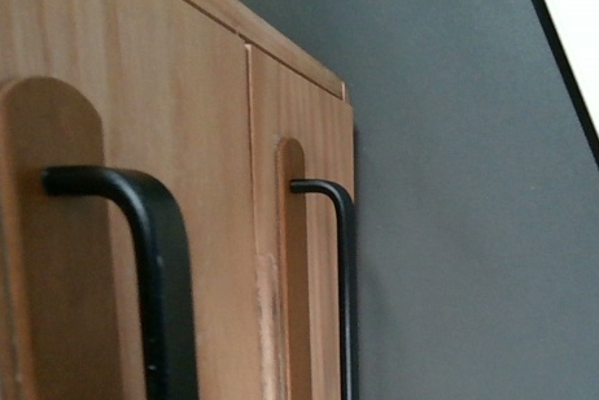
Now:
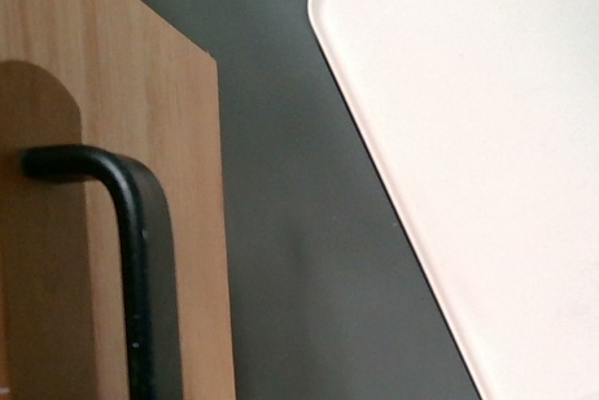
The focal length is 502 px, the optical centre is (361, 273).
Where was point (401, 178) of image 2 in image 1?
out of view
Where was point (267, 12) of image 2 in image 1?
out of view
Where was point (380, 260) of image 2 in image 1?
[583, 238]
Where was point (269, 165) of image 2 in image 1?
[459, 128]
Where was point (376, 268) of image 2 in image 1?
[578, 246]
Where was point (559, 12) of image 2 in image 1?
out of view
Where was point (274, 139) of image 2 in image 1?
[467, 100]
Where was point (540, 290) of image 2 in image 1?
out of view
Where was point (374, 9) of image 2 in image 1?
out of view
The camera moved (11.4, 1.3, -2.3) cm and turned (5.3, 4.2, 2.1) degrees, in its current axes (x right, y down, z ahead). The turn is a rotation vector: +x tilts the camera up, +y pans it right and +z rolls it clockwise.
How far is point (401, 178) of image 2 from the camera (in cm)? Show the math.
Match in image 1: out of view, so can't triangulate
Depth ≈ 37.0 cm
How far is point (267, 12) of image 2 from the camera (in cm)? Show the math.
Match in image 1: out of view, so can't triangulate
Depth ≈ 38.5 cm
